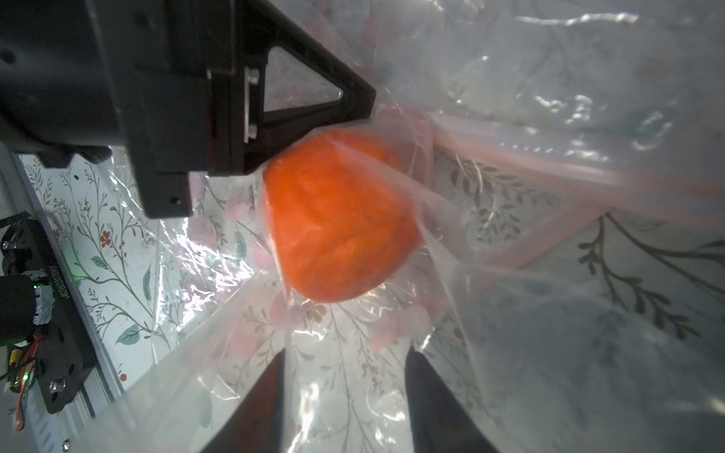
Now determine: the spot at (493, 282) or the spot at (313, 197), which is farther from the camera? the spot at (493, 282)
What's the depth of the spot at (613, 222) in this frame? 11.2 centimetres
Tell me the distance from the viewpoint to the spot at (326, 433). 14.9 centimetres
Less than 60 centimetres from the camera: is that where the spot at (69, 255) is? (yes/no) yes
Which one is closer to the lens, the spot at (503, 34) or the spot at (577, 408), in this image? the spot at (577, 408)
Say how far the spot at (493, 282) is from the spot at (69, 255). 39.1 centimetres
